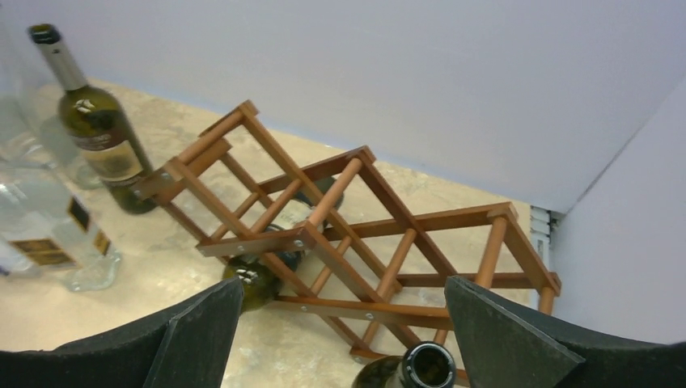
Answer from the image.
* **the label @ (x=41, y=250)/the wine rack @ (x=175, y=178) closer to jaws:** The wine rack
* **the wine bottle @ (x=263, y=284) side relative to gripper (left/right):** Left
* **the wine bottle @ (x=263, y=284) along-axis offset from the jaw tips:** 15.5 cm
